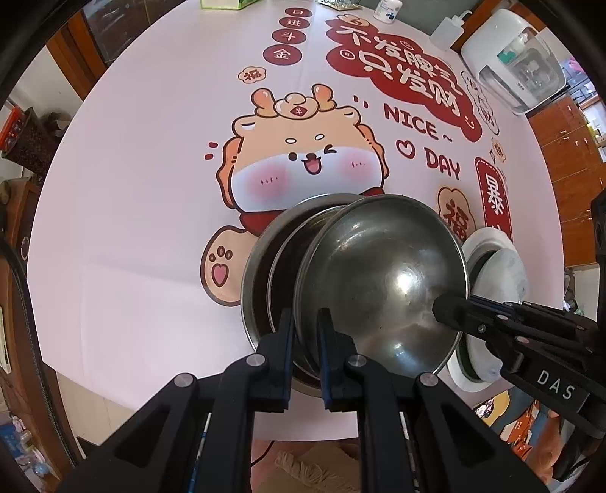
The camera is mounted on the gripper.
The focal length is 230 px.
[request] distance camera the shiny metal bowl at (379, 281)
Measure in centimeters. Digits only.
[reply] 13.9
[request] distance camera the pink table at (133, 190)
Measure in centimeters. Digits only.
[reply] 18.4
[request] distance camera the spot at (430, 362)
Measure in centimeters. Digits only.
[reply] 11.8
